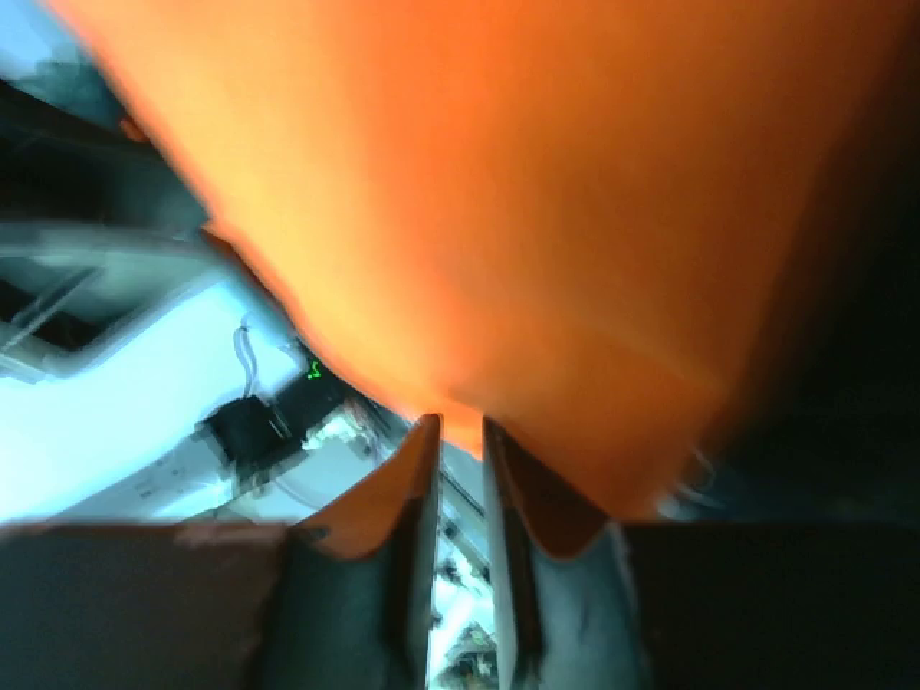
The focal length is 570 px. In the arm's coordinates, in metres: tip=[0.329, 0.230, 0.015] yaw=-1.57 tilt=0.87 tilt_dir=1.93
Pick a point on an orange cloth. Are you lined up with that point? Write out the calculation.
Orange cloth: pixel (522, 214)
Spot straight below the gripper: (467, 417)
Offset right in the image ≈ -0.006 m (measured in the arm's xy plane; from this camera angle, the point appears right of the landing spot)
Offset up in the image ≈ 0.064 m
Image right, in the arm's axes = (cos(yaw), sin(yaw)) = (cos(-1.57), sin(-1.57)) = (0.001, -1.000)
Image up, in the arm's axes = (-sin(yaw), cos(yaw)) = (1.000, 0.001)
Move = offset right · image right + offset up · image up = -0.006 · (0.001, -1.000) + 0.064 · (1.000, 0.001) = (0.064, 0.006) m
New position = tip + move = (0.329, 0.230) + (0.064, 0.006) = (0.393, 0.236) m
Length of the move = √(0.064² + 0.006²) = 0.064 m
Lined up (within 0.02 m)? 0.064 ≥ 0.02, so no
